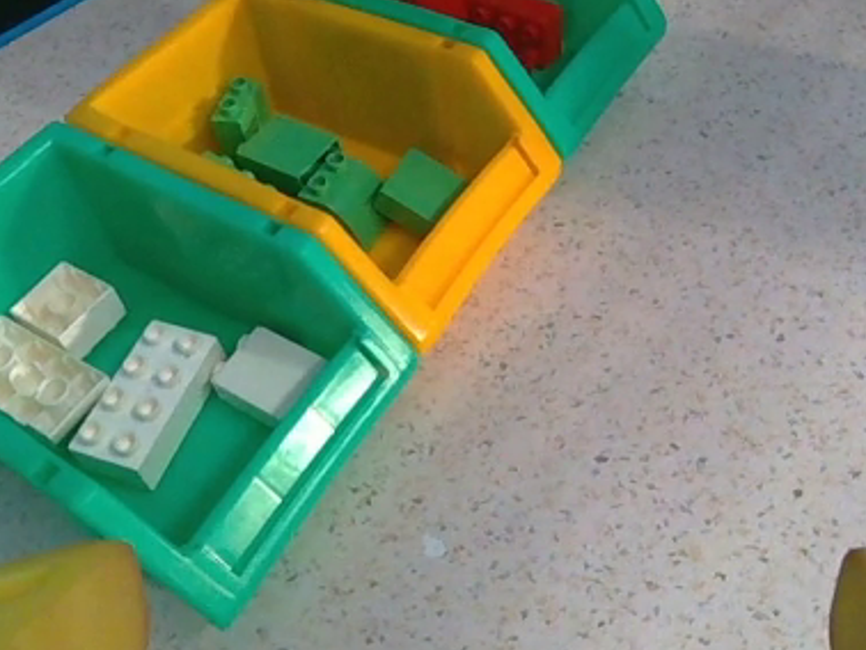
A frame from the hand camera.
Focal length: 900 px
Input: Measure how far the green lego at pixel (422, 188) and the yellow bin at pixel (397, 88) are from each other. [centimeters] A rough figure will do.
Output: 5 centimetres
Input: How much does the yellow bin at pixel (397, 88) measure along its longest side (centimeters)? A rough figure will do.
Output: 18 centimetres
